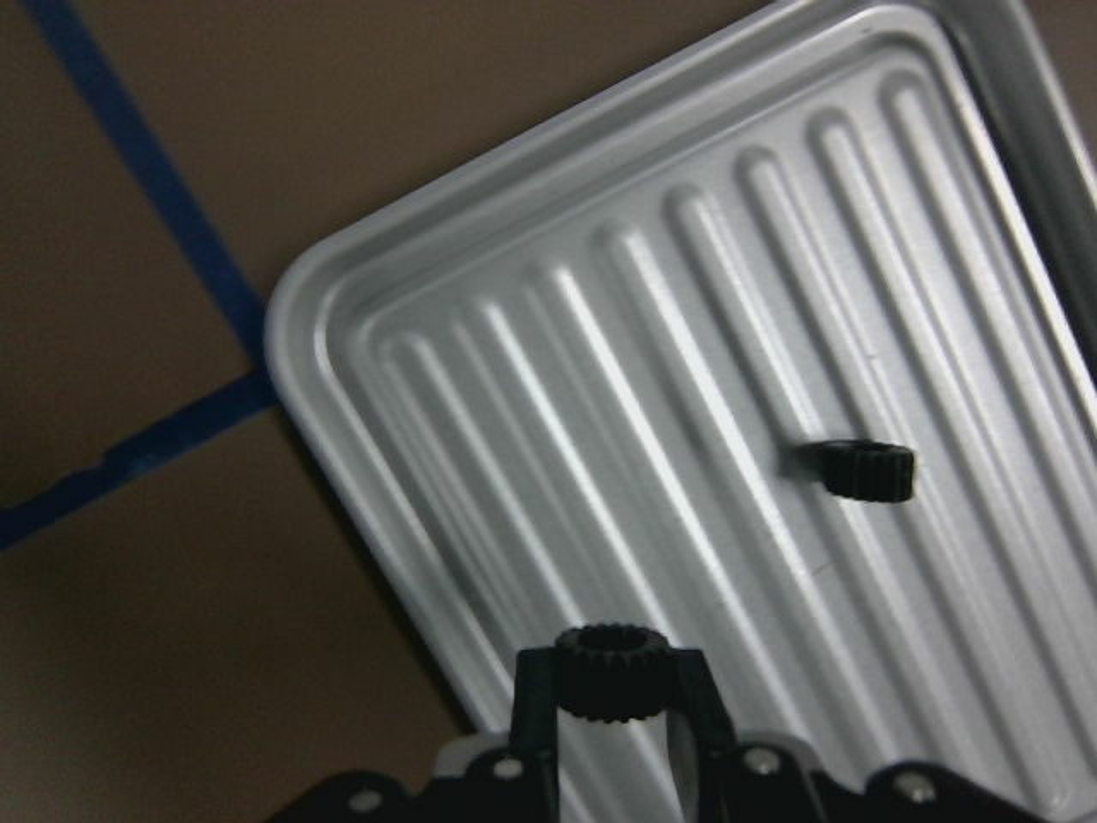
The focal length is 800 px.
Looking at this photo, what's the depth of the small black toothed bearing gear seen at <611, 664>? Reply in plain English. It's roughly 145 mm from the lens.
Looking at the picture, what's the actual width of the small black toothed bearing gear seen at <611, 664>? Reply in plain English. About 21 mm across.
